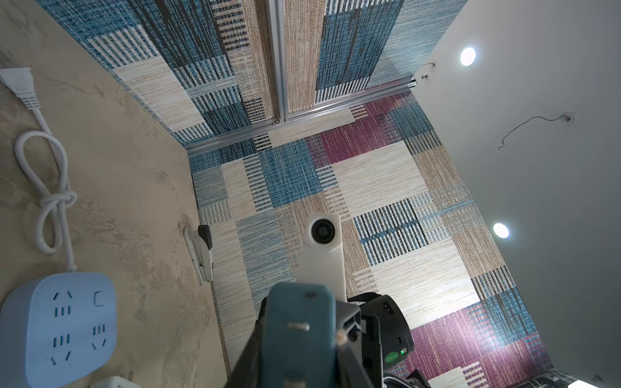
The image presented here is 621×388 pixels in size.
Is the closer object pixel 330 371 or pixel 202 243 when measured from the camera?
pixel 330 371

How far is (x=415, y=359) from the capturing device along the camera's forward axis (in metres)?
0.701

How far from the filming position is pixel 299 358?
7.8 centimetres

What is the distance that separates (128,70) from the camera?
18.40 inches

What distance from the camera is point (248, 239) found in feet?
2.455

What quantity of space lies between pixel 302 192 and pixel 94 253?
1.908 ft

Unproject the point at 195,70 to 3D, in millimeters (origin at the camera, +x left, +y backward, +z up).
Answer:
(299, -540, 300)

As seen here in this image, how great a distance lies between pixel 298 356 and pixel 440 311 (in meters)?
0.836

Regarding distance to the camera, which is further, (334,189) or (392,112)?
(392,112)

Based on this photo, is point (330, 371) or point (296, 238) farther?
point (296, 238)

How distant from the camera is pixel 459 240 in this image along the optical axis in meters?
0.789

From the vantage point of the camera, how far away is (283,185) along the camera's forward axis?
0.800 metres

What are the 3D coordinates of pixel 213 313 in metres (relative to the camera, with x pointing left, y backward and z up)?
(0.282, -0.621, -0.321)

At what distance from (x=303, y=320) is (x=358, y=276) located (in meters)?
0.707

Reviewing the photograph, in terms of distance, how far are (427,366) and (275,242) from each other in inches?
23.01

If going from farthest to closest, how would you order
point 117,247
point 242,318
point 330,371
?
point 242,318 > point 117,247 > point 330,371

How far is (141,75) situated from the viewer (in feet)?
1.614

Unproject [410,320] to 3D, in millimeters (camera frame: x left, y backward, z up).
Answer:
(-313, -723, -375)

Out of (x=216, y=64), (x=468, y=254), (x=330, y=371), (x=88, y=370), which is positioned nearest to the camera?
(x=330, y=371)

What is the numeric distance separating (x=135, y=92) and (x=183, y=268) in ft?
1.425

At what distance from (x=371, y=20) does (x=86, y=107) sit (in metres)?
0.674

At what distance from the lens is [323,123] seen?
0.872m

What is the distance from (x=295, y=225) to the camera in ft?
2.518
